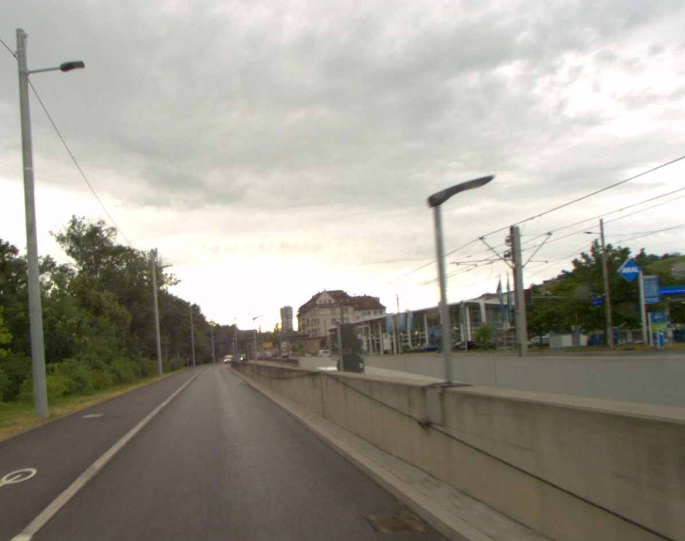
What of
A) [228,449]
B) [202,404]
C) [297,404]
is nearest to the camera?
[228,449]

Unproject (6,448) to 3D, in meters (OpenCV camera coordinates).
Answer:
(-6.31, 3.26, 8.30)

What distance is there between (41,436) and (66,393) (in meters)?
12.9

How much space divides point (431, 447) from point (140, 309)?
193ft

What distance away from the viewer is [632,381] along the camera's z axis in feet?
54.8

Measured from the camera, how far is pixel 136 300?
60.0 m

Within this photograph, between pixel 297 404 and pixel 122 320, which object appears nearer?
pixel 297 404

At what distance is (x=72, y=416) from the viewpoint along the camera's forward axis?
1317 centimetres

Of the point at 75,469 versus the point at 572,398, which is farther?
the point at 572,398

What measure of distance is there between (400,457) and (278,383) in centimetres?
1288

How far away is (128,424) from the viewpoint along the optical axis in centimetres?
1165

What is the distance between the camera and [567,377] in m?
19.3

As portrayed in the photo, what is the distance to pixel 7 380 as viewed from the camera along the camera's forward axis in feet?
64.1

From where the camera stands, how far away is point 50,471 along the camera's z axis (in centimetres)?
666

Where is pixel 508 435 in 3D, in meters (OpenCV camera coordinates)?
(1.23, 1.30, 4.33)

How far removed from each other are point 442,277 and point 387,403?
2.04 metres

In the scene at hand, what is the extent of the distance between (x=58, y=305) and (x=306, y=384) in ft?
84.4

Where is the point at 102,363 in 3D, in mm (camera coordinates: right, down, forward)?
(-15920, 5901, 31606)

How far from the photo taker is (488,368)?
950 inches

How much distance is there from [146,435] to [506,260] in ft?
81.2

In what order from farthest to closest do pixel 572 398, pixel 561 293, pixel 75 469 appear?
pixel 561 293, pixel 572 398, pixel 75 469

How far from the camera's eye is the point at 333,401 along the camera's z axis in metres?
10.2
